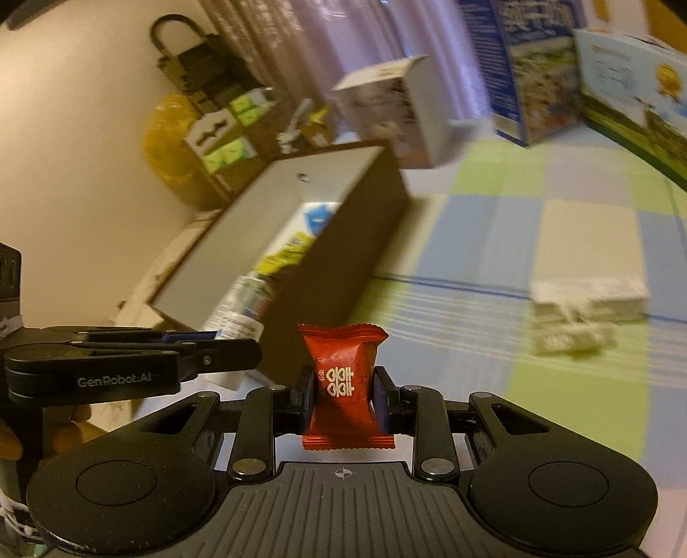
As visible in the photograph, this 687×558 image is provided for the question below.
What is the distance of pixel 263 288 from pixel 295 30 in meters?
1.643

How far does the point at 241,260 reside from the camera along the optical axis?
530 mm

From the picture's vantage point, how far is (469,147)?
1.689ft

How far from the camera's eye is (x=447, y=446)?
6.5 cm

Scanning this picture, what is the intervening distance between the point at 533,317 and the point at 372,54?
1569mm

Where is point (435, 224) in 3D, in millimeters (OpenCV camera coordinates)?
(130, -103, 432)

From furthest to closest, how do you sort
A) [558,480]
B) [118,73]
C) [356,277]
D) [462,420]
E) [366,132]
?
1. [118,73]
2. [366,132]
3. [356,277]
4. [462,420]
5. [558,480]

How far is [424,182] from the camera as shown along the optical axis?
0.501 metres

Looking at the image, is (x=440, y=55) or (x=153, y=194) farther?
(x=153, y=194)

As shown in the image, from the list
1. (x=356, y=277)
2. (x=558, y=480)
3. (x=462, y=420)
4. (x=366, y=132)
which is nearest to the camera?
(x=558, y=480)

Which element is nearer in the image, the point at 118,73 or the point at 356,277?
the point at 356,277

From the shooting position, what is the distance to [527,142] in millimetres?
444

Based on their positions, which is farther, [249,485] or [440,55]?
[440,55]

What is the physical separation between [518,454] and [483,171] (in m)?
0.503

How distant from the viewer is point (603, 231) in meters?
0.298

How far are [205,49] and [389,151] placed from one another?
1879 mm

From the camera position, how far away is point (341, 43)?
1.257 meters

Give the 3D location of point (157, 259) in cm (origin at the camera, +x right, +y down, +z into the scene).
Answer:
(-104.5, -21.2, 158.3)

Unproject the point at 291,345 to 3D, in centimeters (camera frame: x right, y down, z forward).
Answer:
(-5.2, 4.8, 31.5)

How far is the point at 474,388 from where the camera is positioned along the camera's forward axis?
0.275 metres

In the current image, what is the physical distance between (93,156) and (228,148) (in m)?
0.803

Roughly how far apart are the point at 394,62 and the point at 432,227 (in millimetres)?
305

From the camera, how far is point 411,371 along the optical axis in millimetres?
315
